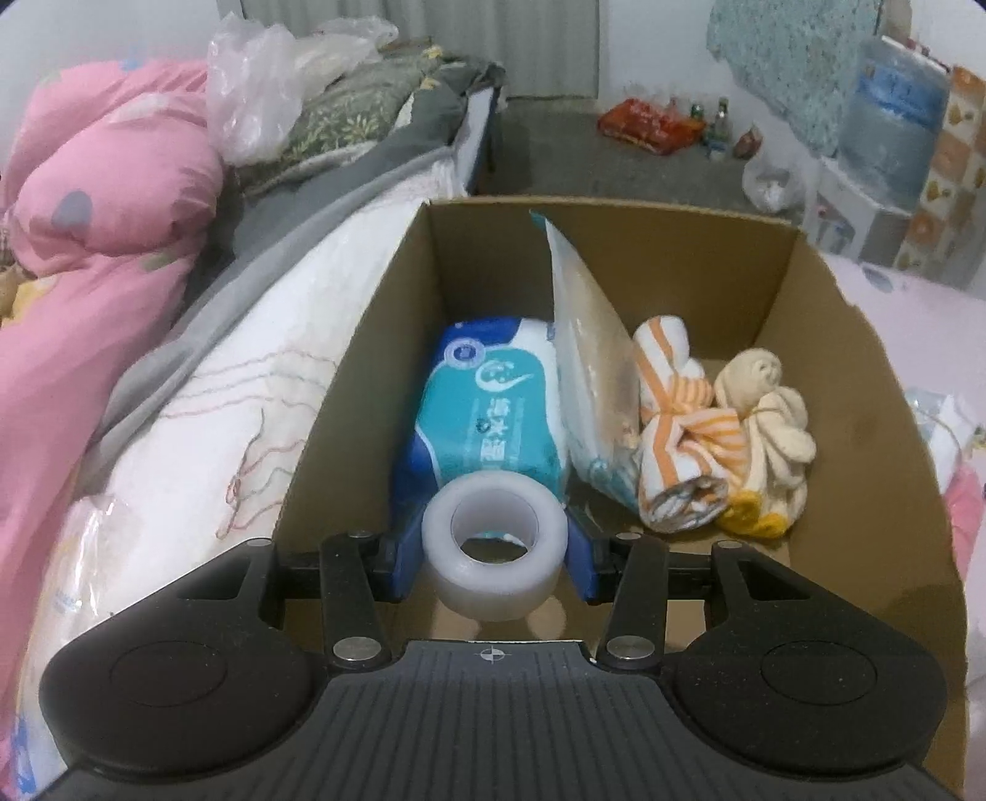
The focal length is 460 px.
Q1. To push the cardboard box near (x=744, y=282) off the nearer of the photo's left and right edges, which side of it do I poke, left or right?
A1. left

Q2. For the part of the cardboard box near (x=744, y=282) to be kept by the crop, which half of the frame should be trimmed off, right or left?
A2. left

